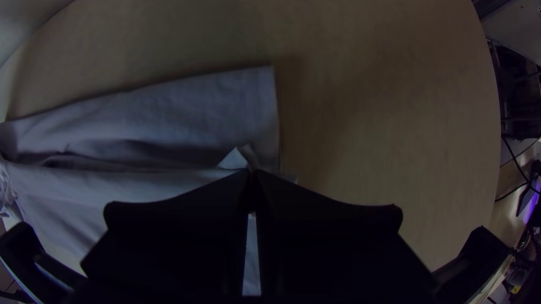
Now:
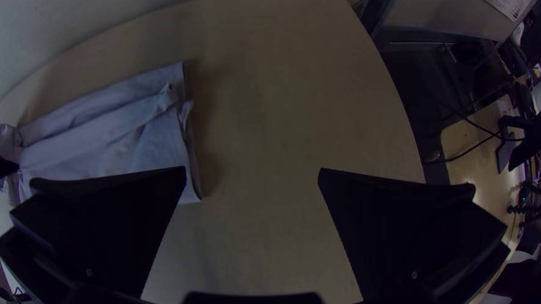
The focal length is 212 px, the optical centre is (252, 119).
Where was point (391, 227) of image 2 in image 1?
on the gripper
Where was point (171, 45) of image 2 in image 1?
[238, 17]
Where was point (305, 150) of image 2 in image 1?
[417, 231]
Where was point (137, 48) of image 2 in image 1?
[167, 14]
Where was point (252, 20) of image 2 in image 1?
[383, 2]
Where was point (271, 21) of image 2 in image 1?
[409, 14]
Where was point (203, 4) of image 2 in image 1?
out of view
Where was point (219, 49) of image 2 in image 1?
[336, 47]
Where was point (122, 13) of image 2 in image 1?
out of view
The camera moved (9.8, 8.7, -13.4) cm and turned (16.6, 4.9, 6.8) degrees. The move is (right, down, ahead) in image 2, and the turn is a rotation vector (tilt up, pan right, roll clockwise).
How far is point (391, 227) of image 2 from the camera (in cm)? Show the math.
Match in image 1: it moves with the camera, so can't triangulate
Depth ≈ 5.0 cm
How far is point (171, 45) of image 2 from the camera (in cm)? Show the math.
Match in image 1: (238, 17)
Lens distortion: too large to triangulate
Depth ≈ 30.9 cm
